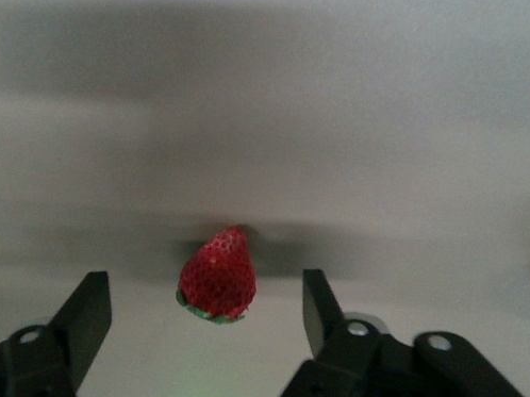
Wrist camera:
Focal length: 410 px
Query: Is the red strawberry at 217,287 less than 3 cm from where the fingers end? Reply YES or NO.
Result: YES
